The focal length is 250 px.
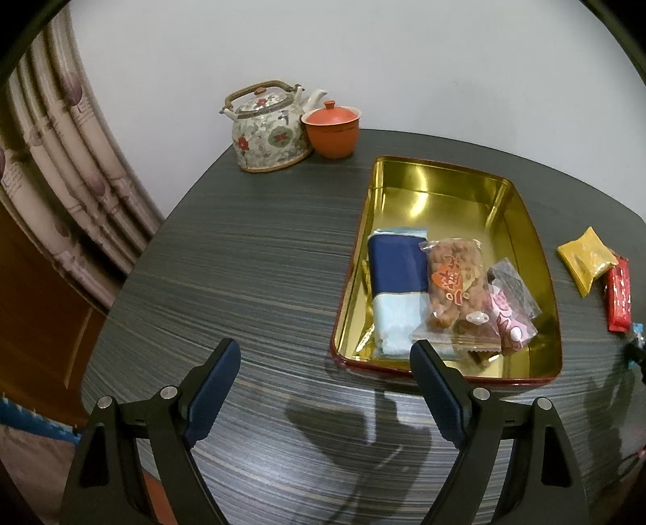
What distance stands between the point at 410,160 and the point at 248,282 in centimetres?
22.6

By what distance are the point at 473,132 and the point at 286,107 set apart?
13.46 inches

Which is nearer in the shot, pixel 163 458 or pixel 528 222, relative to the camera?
pixel 163 458

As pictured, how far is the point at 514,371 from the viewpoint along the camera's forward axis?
0.502 feet

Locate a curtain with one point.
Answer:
(61, 162)

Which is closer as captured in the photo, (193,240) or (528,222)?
(528,222)

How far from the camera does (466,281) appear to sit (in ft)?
0.471

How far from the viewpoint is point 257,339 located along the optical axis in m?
0.207

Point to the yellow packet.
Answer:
[586, 259]

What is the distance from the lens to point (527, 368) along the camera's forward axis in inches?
5.93

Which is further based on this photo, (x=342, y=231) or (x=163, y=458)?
(x=342, y=231)

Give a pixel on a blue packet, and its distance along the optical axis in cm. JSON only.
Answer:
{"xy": [398, 267], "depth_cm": 18.8}

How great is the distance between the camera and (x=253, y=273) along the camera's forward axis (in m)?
0.249

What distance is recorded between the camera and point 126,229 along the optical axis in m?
0.674

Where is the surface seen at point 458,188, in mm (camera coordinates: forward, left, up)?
(265, -170, 104)

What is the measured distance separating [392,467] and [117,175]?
967mm

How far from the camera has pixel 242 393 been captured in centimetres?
17.9

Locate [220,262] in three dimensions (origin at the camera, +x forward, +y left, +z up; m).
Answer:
(0.265, 0.114, 0.011)

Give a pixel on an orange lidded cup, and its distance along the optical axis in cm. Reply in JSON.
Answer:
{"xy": [333, 129], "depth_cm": 30.5}

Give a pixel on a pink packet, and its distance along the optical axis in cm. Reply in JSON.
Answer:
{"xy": [511, 319], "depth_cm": 13.0}

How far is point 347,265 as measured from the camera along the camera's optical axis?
241 millimetres

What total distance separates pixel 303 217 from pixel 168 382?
0.233 metres

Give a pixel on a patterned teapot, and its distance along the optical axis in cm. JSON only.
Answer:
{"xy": [271, 129], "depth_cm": 31.2}
